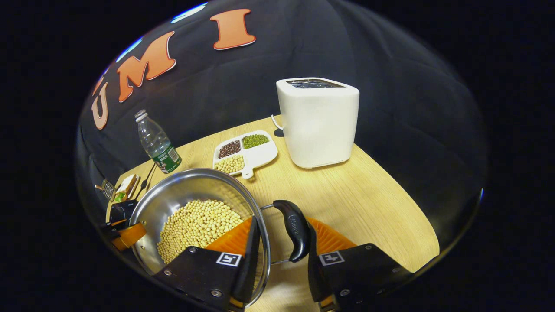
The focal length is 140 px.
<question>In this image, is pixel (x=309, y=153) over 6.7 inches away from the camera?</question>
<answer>Yes</answer>
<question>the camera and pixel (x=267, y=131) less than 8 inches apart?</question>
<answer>No</answer>
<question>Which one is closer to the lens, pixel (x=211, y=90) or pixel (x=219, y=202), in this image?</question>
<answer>Pixel (x=219, y=202) is nearer the lens.</answer>
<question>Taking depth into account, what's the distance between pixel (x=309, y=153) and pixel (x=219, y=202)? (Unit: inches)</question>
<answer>Best guess: 6.7 inches.</answer>
